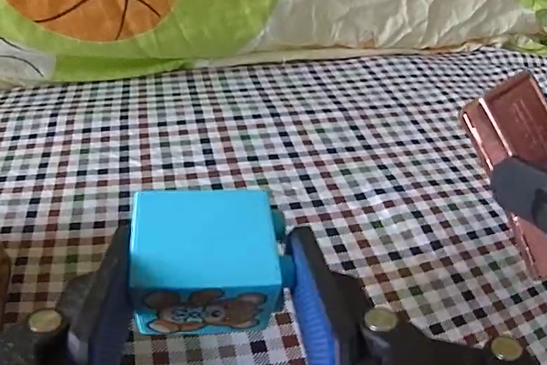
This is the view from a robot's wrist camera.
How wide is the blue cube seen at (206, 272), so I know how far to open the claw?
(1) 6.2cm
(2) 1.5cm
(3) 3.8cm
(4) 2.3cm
(3)
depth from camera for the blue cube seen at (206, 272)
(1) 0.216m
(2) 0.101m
(2)
